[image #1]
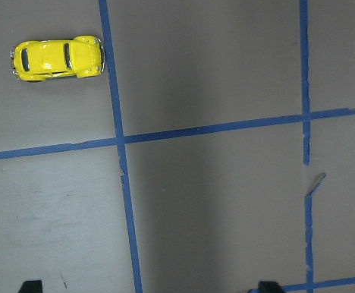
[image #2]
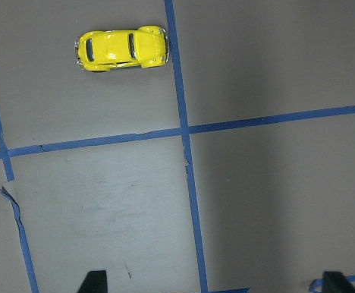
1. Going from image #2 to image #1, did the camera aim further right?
yes
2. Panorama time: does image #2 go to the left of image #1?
yes
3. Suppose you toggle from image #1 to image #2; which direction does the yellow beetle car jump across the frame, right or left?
right
